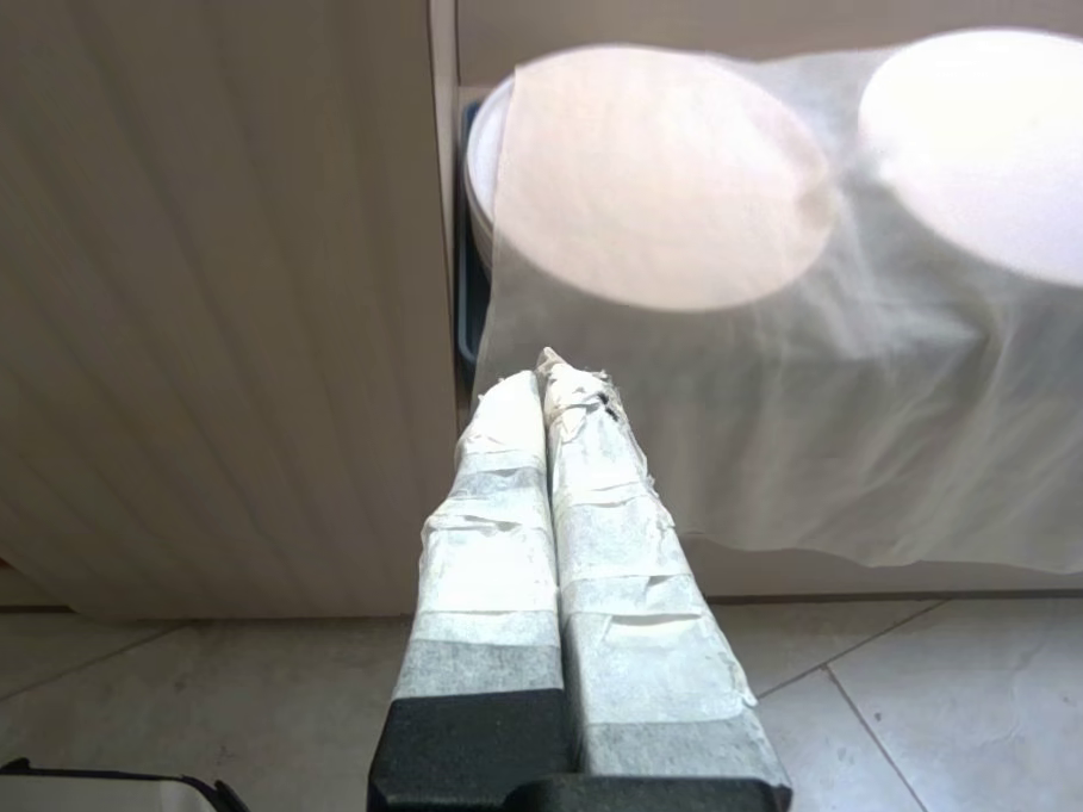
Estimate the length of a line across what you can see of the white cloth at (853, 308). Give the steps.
True span ≈ 40.5 cm
Edge pixels: (853, 51), (853, 561)
Span in the image = 561 - 51 = 510 px
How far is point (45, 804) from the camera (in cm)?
54.2
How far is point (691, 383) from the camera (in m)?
0.47
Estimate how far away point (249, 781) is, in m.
0.76
